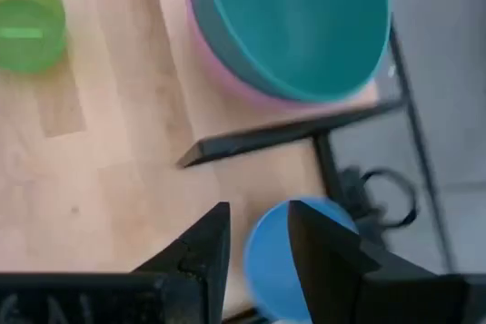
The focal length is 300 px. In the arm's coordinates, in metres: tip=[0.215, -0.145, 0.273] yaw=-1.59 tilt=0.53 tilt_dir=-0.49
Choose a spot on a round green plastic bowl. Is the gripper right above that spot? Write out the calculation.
Round green plastic bowl: at (299, 45)
Going straight down, the gripper lands at: (178, 200)
Gap right in the image: about 0.083 m
Gap up in the image: about 0.136 m
Image right, in the arm's axes = (cos(yaw), sin(yaw)) = (cos(-1.59), sin(-1.59)) = (-0.019, -1.000)
Image up, in the arm's axes = (-sin(yaw), cos(yaw)) = (1.000, -0.019)
Move = gap right * image right + gap up * image up = 0.083 * (-0.019, -1.000) + 0.136 * (1.000, -0.019) = (0.134, -0.086) m
Target = tip + move = (0.215, -0.145) + (0.134, -0.086) = (0.349, -0.231) m
Distance to move = sqrt(0.134^2 + (-0.086)^2) = 0.159 m
Lined up (within 0.02 m)? 0.159 >= 0.02, so no
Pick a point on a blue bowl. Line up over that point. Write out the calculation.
Blue bowl: at (273, 281)
Going straight down, the gripper lands at: (178, 200)
Gap right in the image: about 0.126 m
Gap up in the image: about -0.107 m
Image right, in the arm's axes = (cos(yaw), sin(yaw)) = (cos(-1.59), sin(-1.59)) = (-0.019, -1.000)
Image up, in the arm's axes = (-sin(yaw), cos(yaw)) = (1.000, -0.019)
Move = gap right * image right + gap up * image up = 0.126 * (-0.019, -1.000) + (-0.107) * (1.000, -0.019) = (-0.109, -0.124) m
Target = tip + move = (0.215, -0.145) + (-0.109, -0.124) = (0.106, -0.269) m
Distance to move = sqrt((-0.109)^2 + (-0.124)^2) = 0.165 m
Already lined up (within 0.02 m)? 0.165 >= 0.02, so no
